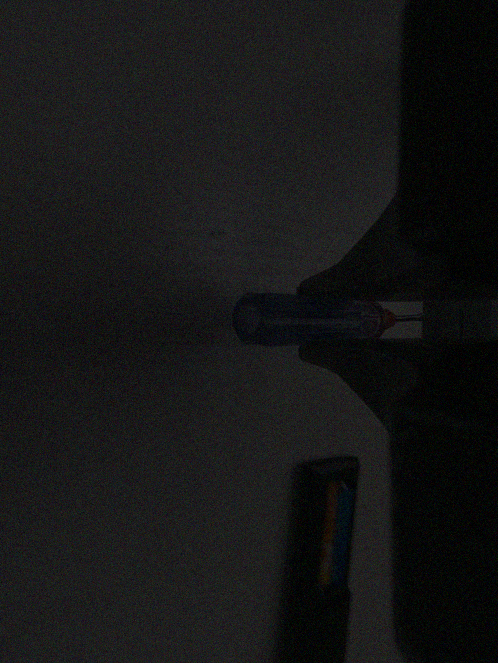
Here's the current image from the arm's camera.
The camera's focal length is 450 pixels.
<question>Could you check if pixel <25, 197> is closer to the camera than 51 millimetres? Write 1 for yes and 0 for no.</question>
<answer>0</answer>
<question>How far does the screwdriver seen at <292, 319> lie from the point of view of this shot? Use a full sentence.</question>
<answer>The screwdriver seen at <292, 319> lies at roughly 127 millimetres from the camera.</answer>
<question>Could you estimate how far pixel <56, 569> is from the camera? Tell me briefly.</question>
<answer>In camera coordinates, pixel <56, 569> has a depth of 122 millimetres.</answer>
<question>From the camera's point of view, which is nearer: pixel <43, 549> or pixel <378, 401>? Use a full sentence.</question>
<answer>In the comparison between pixel <43, 549> and pixel <378, 401>, the closer to the camera is pixel <378, 401>.</answer>
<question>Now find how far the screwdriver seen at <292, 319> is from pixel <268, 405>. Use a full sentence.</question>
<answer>A straight line from pixel <268, 405> to the screwdriver seen at <292, 319> would be 61 millimetres long.</answer>
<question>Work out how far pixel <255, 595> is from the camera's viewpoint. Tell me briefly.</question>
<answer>The camera sees pixel <255, 595> at a depth of 180 millimetres.</answer>
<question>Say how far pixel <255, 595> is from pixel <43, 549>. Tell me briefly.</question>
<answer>The Euclidean distance from pixel <255, 595> to pixel <43, 549> measures 95 millimetres.</answer>
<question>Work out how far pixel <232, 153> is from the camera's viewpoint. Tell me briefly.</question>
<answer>The z-distance from the camera to pixel <232, 153> is 157 millimetres.</answer>
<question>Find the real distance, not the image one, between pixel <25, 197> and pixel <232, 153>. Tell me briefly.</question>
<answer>As the crow flies, pixel <25, 197> to pixel <232, 153> is 75 millimetres.</answer>
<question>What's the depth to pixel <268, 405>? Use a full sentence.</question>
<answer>Seen from the camera, pixel <268, 405> lies at a depth of 179 millimetres.</answer>
